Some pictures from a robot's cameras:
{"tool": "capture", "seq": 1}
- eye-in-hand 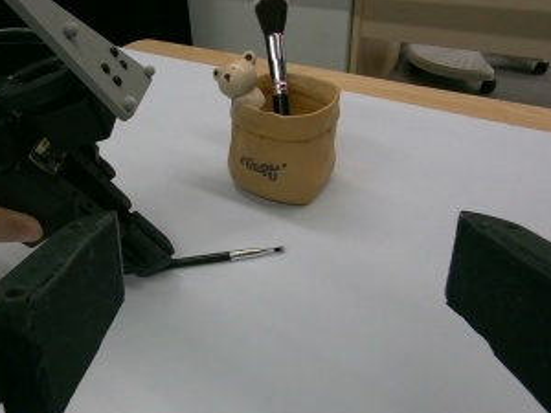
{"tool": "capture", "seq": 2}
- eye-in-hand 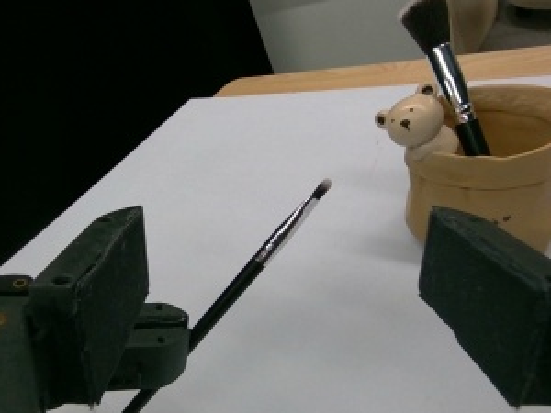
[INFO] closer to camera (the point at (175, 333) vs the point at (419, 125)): The point at (175, 333).
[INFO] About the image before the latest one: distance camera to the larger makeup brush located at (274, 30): 0.298 m.
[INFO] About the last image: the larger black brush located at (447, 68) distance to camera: 0.228 m.
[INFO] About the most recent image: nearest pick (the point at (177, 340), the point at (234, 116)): The point at (177, 340).
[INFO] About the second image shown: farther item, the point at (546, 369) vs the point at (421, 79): The point at (421, 79).
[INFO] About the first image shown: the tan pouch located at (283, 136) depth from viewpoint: 0.266 m.
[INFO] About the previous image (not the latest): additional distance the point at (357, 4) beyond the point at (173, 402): 1.205 m.
